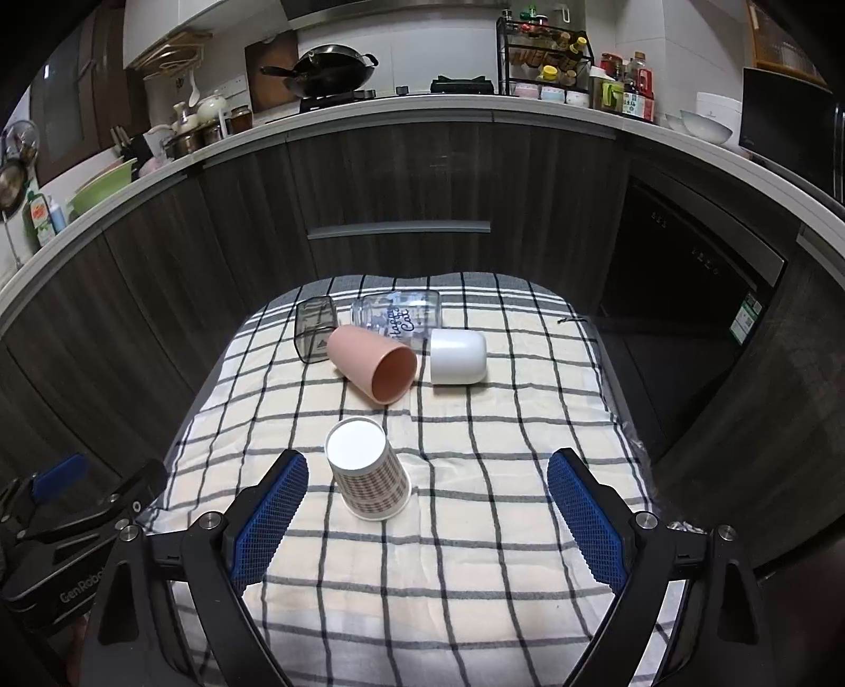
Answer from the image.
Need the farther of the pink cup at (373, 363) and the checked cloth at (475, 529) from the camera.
The pink cup
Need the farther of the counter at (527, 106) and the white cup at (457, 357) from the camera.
The counter
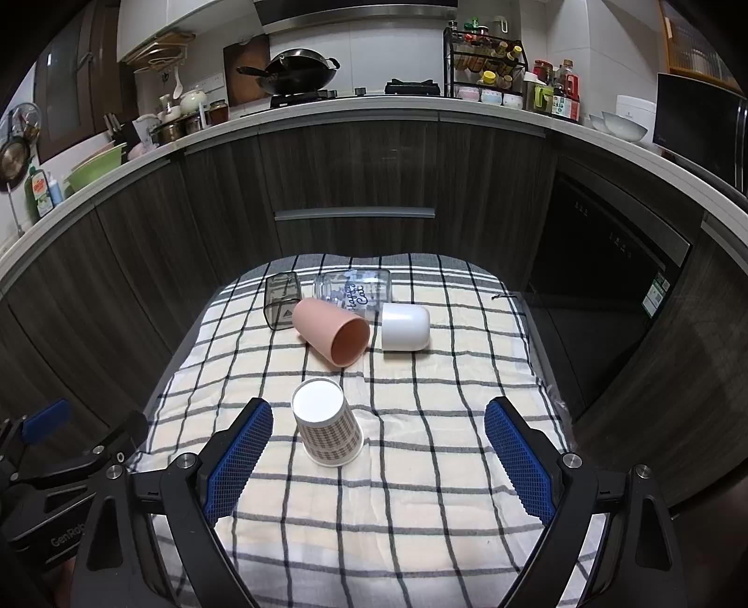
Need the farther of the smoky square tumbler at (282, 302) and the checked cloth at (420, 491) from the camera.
The smoky square tumbler
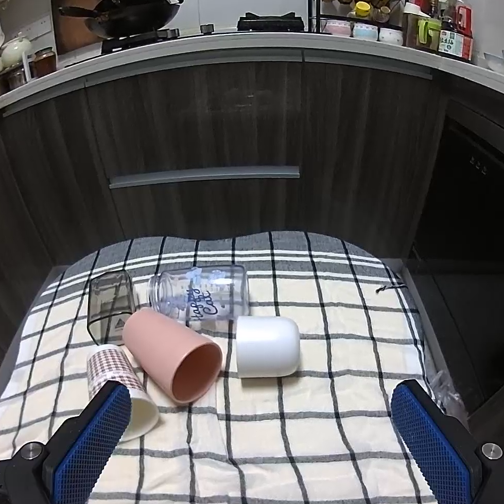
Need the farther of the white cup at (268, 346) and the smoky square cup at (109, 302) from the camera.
The smoky square cup
